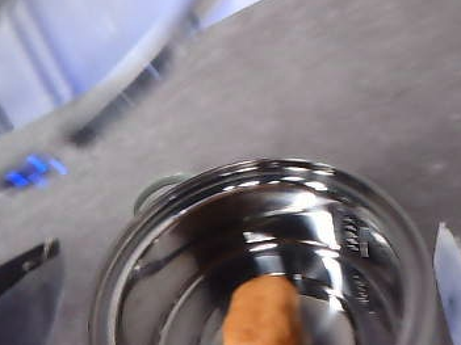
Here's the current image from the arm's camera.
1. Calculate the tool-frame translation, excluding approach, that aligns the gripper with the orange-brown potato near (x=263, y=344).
It's 0.7 cm right and 20.3 cm down.
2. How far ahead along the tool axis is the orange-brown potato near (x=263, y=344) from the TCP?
The orange-brown potato near (x=263, y=344) is 21.1 cm ahead.
